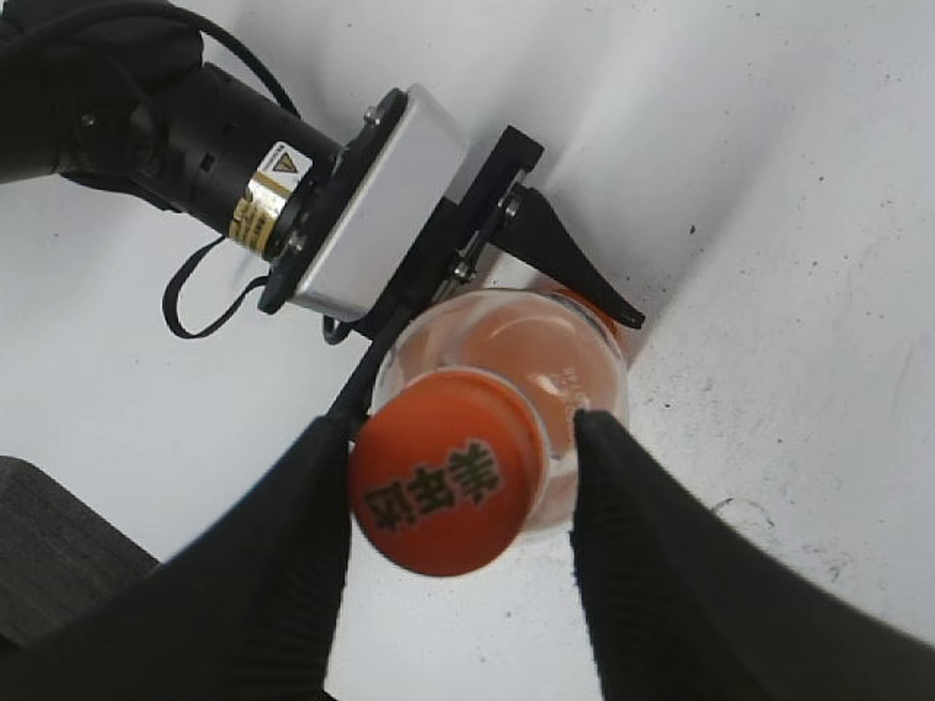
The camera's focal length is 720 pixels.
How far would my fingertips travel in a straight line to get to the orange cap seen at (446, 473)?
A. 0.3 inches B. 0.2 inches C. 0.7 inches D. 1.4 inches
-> C. 0.7 inches
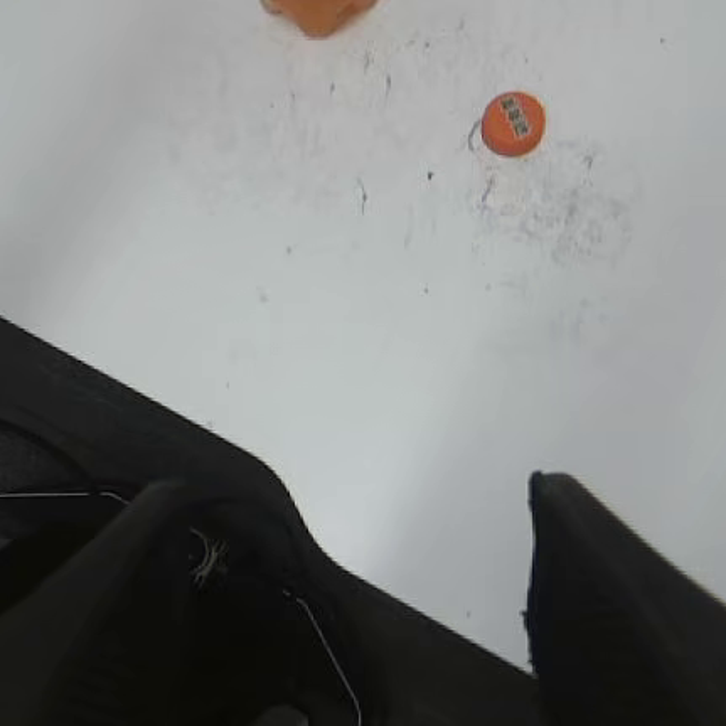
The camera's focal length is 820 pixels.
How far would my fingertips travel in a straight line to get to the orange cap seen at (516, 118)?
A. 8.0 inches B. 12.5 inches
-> B. 12.5 inches
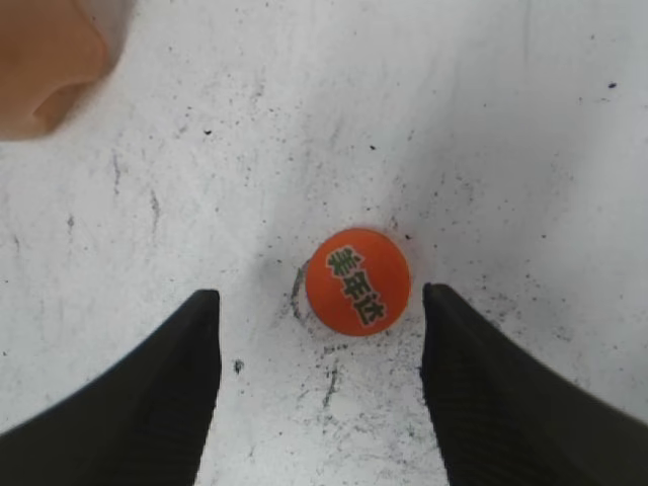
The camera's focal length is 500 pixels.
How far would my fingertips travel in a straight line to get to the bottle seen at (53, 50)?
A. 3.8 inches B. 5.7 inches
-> A. 3.8 inches
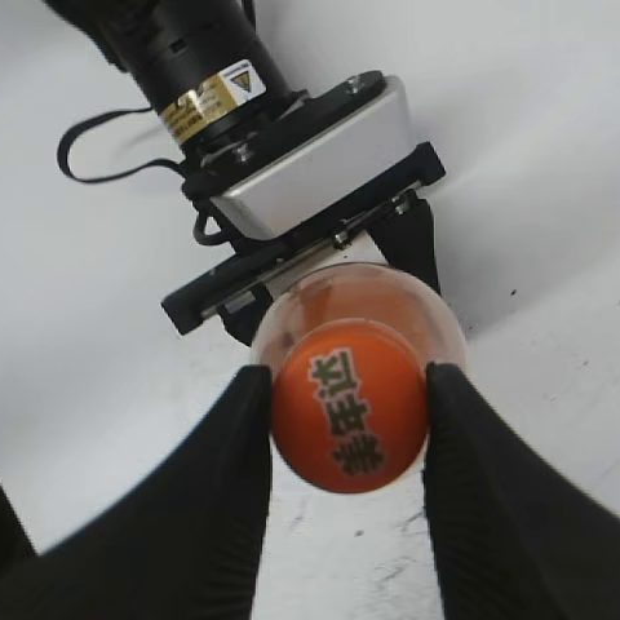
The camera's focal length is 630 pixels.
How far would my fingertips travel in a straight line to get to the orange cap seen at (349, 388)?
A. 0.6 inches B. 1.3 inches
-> A. 0.6 inches
